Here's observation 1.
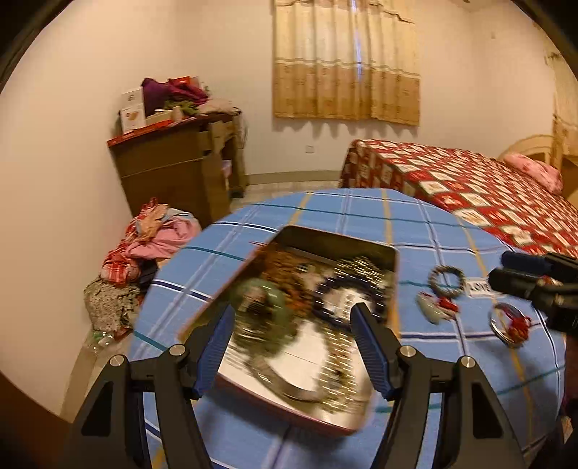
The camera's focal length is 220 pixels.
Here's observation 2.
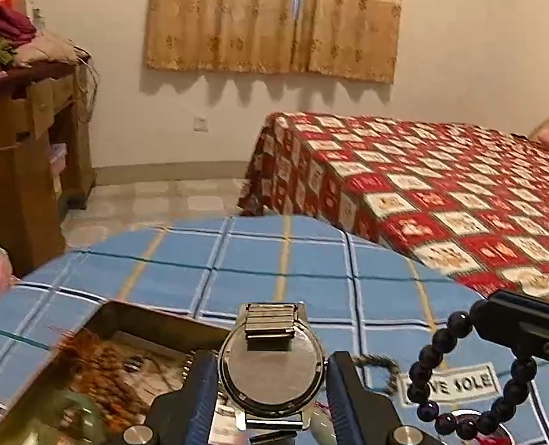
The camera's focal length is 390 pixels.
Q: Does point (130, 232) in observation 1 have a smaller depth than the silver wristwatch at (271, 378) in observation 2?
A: No
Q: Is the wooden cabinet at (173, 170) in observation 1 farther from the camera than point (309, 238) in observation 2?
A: Yes
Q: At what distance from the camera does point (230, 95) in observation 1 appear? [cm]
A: 168.4
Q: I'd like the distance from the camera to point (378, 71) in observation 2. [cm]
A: 222.9
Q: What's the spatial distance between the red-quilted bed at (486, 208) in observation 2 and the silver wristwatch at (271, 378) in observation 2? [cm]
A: 72.5
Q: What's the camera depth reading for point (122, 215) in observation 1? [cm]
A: 102.6
